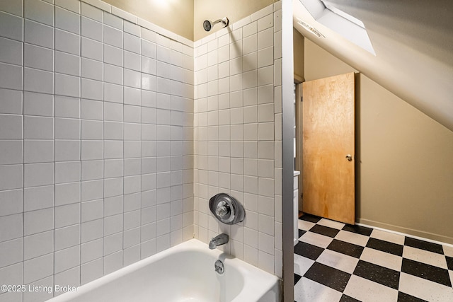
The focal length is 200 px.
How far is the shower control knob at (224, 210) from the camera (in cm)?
130.8
